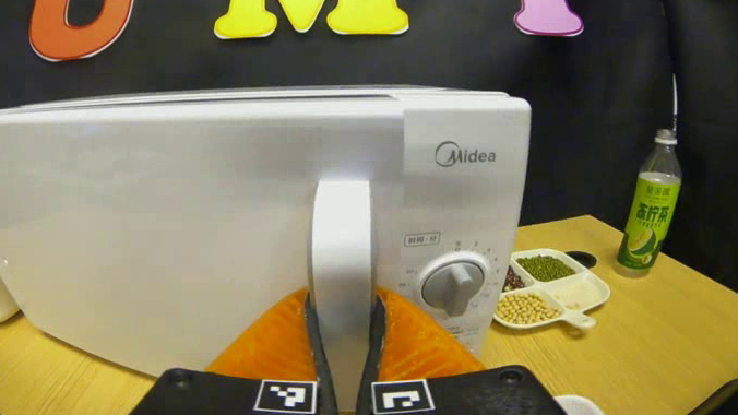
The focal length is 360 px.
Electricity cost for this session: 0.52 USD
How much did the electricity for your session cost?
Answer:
The electricity for this session cost 0.52 USD.
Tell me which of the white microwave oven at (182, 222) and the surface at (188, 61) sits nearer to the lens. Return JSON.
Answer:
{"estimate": "white microwave oven at (182, 222)"}
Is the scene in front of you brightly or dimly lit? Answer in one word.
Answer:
Brightly
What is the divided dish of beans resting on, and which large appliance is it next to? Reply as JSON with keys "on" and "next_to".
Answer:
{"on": "wooden table", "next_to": "microwave oven"}
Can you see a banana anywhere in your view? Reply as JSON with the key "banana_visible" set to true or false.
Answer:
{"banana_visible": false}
